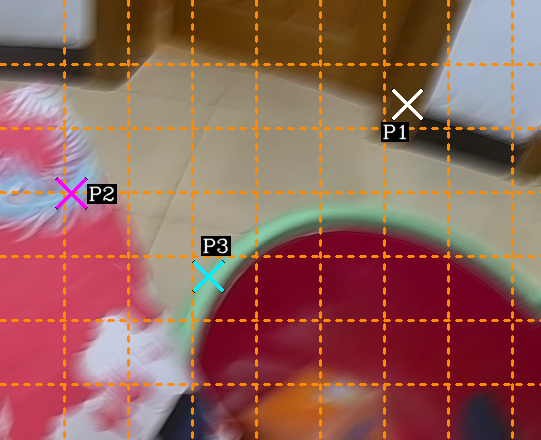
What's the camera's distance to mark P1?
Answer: As far as I can tell, mark P1 is 50.2 inches from the camera.
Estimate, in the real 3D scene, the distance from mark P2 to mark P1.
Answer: The direct distance between mark P2 and mark P1 works out to 46.4 inches.
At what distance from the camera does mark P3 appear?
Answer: Mark P3 sits 9.3 inches from the camera.
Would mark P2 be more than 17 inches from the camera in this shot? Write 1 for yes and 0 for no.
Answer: 0
